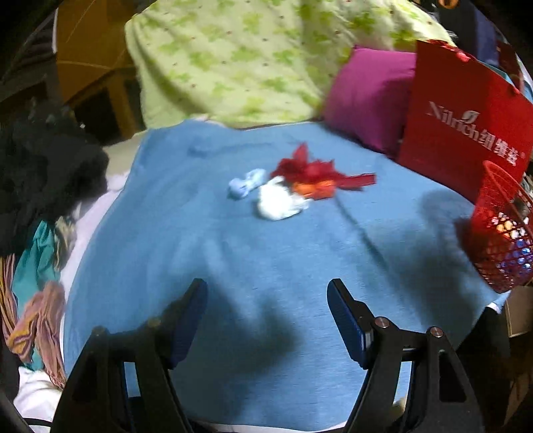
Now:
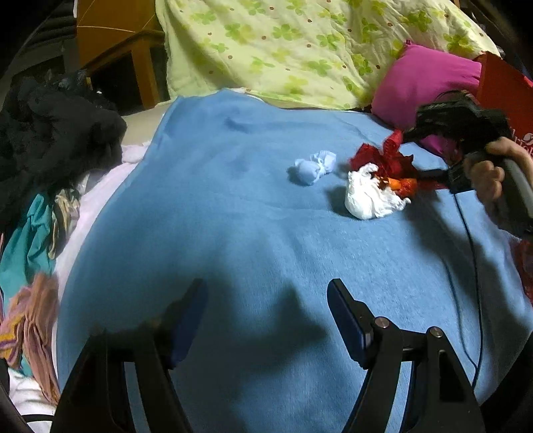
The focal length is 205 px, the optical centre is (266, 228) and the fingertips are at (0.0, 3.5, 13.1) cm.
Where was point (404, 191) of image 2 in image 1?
[316, 193]
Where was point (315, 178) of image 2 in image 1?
[243, 192]
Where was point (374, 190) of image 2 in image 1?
[284, 196]
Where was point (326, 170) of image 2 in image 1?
[255, 185]
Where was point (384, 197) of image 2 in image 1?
[291, 201]
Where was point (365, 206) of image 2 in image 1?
[274, 210]
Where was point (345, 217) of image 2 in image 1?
[262, 220]
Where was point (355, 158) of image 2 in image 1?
[275, 171]
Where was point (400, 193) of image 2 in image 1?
[312, 195]
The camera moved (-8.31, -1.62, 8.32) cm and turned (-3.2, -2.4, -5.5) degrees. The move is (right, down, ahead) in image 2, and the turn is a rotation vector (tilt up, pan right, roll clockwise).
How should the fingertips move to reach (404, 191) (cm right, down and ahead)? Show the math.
In image 1: (316, 193)
Lens distortion: too large to triangulate
Depth ≈ 22.6 cm
Right of the camera ≈ 18.5 cm
Down from the camera ≈ -5.0 cm
Offset = (right, down, depth) - fingertips = (18.5, -5.0, 22.6) - (0.0, 3.5, 13.1) = (18.5, -8.5, 9.5) cm
Between the fingers? no
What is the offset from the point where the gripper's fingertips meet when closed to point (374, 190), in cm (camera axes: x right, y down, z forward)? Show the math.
In image 1: (284, 196)
Lens distortion: too large to triangulate
Depth ≈ 21.0 cm
Right of the camera ≈ 12.5 cm
Down from the camera ≈ -4.4 cm
Offset = (right, down, depth) - fingertips = (12.5, -4.4, 21.0) - (0.0, 3.5, 13.1) = (12.5, -7.9, 7.9) cm
Between the fingers? no
